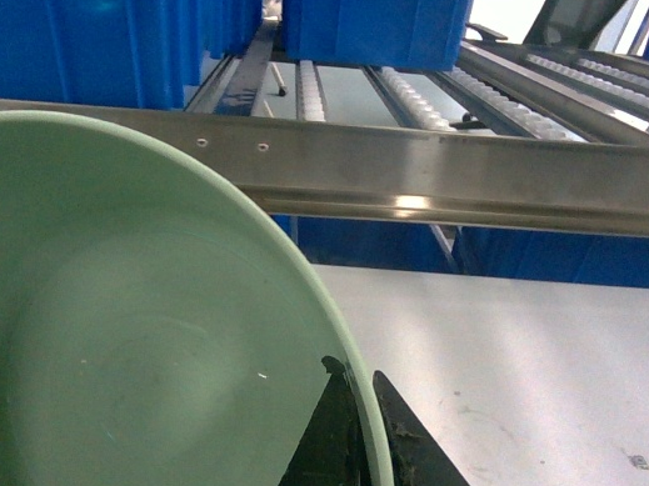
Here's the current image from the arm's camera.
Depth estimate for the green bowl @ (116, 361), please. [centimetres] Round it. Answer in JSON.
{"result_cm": 12}

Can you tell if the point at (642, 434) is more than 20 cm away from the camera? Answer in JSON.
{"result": true}

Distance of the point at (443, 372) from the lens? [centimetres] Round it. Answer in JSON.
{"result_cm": 51}

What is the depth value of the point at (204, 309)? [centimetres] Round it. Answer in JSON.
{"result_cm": 11}

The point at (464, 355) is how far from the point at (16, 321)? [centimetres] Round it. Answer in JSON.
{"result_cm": 48}

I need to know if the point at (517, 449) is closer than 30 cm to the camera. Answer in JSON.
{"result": false}

